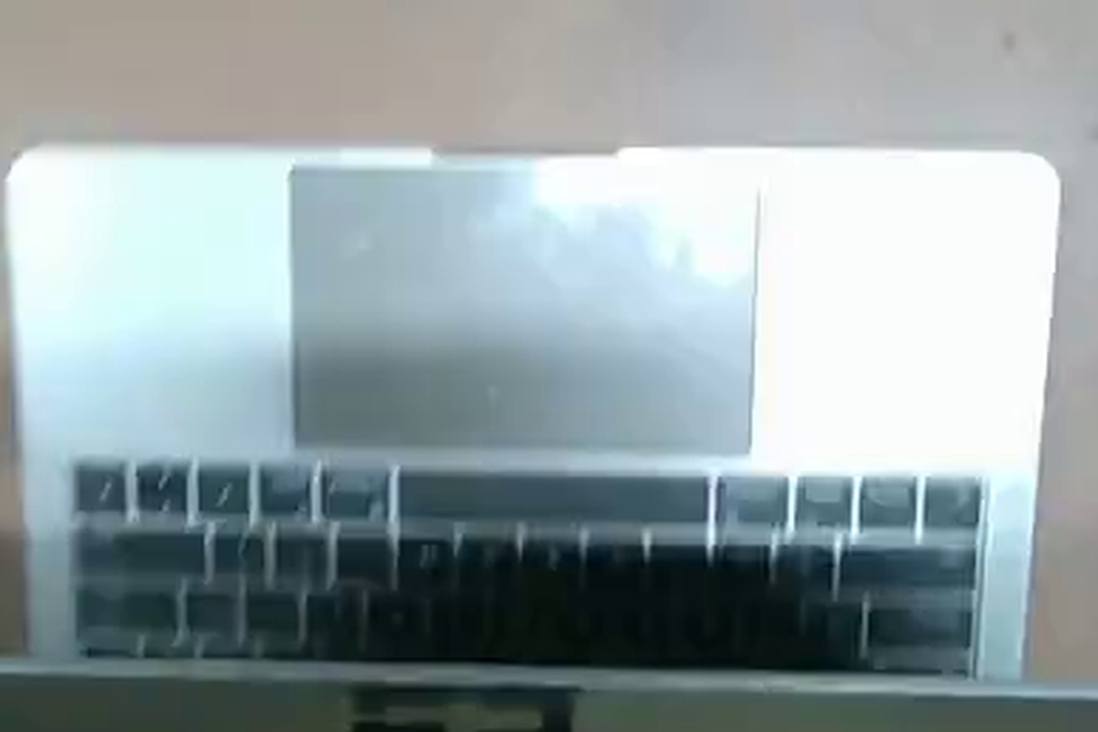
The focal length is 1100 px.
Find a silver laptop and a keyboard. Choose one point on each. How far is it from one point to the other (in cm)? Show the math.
Silver laptop: at (651, 409), depth ≈ 32.5 cm
Keyboard: at (202, 560), depth ≈ 33.7 cm
Difference in the image plane ≈ 14.4 cm
Depth difference = 33.7 - 32.5 = 1.2 cm
Total distance = √(difference in the image plane² + depth difference²) = √(14.4² + 1.2²) = 14.4 cm
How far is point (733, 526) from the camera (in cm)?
32.8
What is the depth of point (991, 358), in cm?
31.8
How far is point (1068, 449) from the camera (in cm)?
32.7
